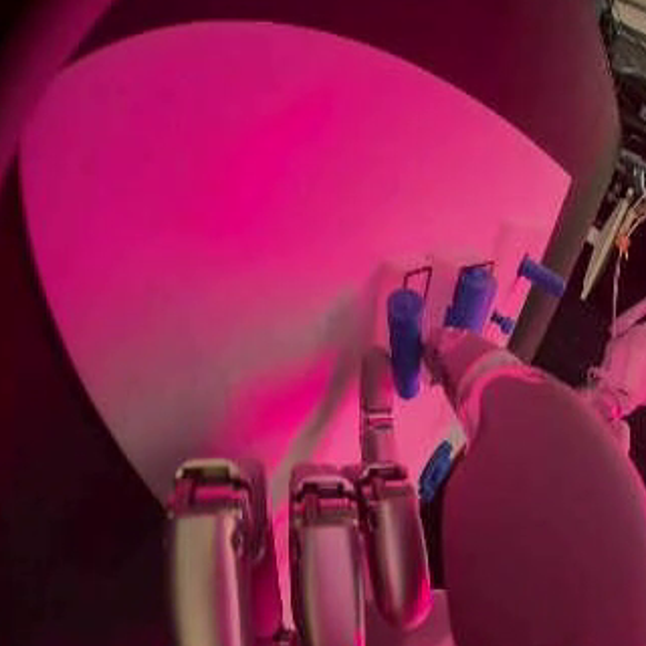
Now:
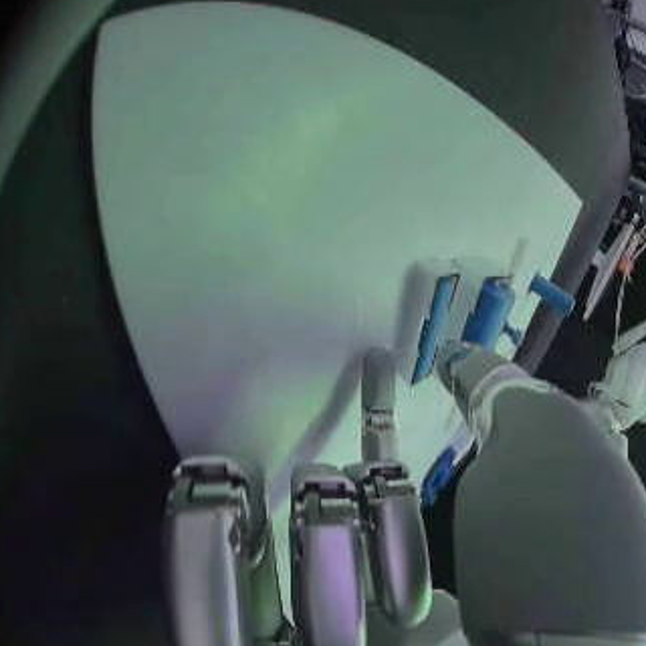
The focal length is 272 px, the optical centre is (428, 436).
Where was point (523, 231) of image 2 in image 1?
[506, 214]
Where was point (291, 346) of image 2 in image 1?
[253, 364]
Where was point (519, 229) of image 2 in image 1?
[502, 212]
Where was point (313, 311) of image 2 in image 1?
[272, 326]
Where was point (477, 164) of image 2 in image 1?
[445, 147]
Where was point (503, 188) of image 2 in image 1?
[479, 170]
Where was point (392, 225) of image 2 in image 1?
[351, 224]
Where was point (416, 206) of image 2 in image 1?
[377, 200]
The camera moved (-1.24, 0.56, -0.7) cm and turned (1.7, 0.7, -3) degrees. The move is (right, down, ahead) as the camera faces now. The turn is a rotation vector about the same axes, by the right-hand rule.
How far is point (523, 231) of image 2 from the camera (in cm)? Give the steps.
Same point in image 1: (506, 214)
Lens distortion: too large to triangulate
Depth by eye ≈ 18.5 cm
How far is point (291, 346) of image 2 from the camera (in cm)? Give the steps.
Same point in image 1: (253, 364)
Lens distortion: too large to triangulate
Depth by eye ≈ 9.3 cm
